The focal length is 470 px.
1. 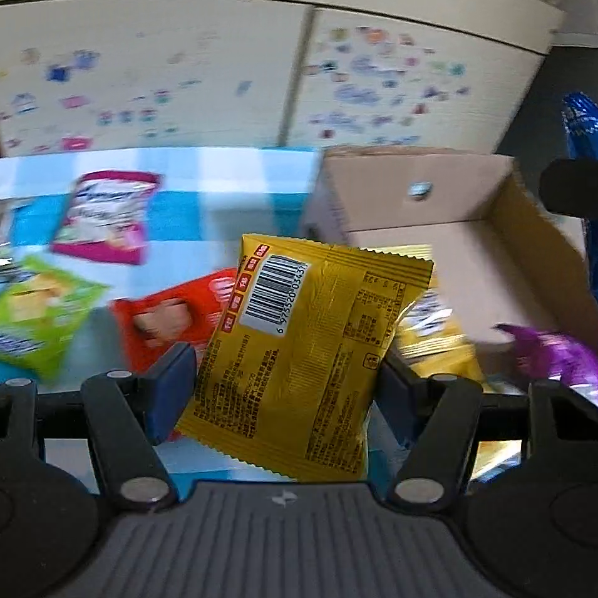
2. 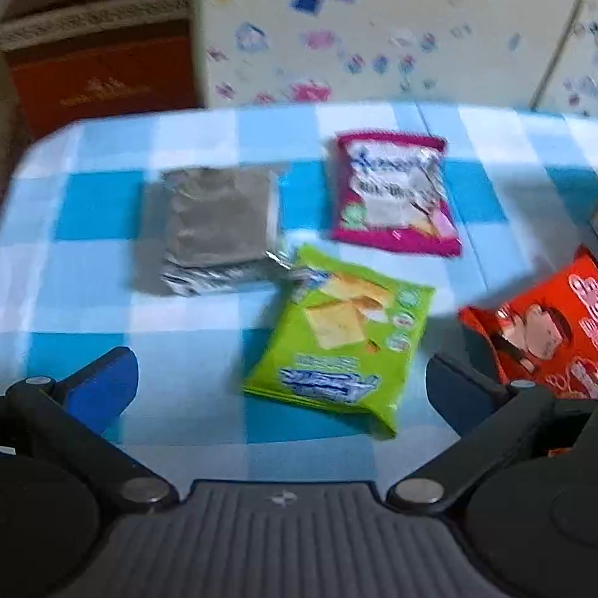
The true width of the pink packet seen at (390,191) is 6.5 centimeters.
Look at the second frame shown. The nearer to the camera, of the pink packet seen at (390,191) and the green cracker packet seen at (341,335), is the green cracker packet.
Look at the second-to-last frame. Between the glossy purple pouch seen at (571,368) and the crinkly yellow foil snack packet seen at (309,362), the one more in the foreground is the crinkly yellow foil snack packet.
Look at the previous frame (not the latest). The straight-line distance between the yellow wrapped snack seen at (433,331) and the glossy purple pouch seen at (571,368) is 9.6 centimeters.
